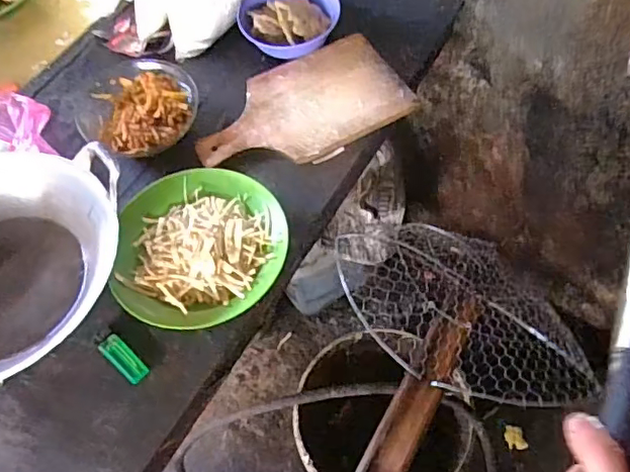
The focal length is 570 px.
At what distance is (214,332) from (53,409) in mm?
198

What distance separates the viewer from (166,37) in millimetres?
942

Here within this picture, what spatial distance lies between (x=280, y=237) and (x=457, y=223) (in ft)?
2.79

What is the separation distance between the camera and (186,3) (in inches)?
35.60

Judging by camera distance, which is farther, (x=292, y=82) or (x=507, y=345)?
(x=292, y=82)

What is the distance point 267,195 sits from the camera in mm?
737

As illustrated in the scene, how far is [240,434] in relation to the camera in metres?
1.41

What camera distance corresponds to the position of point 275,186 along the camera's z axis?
798 mm

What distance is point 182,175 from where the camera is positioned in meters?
0.77

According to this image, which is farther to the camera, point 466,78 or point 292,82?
point 466,78

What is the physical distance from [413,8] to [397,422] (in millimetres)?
783

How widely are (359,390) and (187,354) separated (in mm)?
408

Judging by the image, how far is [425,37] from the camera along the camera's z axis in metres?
1.05

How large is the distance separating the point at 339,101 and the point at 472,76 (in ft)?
1.31

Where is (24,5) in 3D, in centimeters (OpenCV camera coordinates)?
(-54.9, -43.6, 111.0)

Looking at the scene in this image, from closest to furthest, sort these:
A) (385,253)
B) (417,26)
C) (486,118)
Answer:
1. (417,26)
2. (486,118)
3. (385,253)

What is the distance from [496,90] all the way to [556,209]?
1.074ft

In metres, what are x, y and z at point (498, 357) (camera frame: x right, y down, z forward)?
(0.181, 0.120, 0.561)

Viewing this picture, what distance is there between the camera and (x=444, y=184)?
1.39m

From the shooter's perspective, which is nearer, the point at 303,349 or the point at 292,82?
the point at 292,82

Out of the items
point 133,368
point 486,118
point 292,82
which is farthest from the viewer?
point 486,118

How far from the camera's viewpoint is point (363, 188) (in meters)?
1.16

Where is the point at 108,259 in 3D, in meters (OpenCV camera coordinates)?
(-0.230, 0.026, 0.641)
